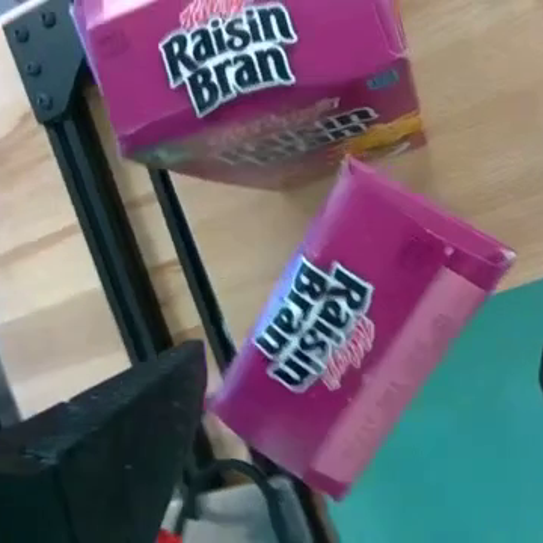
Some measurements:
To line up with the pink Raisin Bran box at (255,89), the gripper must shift left.
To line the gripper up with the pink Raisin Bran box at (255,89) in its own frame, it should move 0.03 meters left and 0.06 meters up.
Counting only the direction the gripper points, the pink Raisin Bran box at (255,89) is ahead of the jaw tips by 0.02 meters.
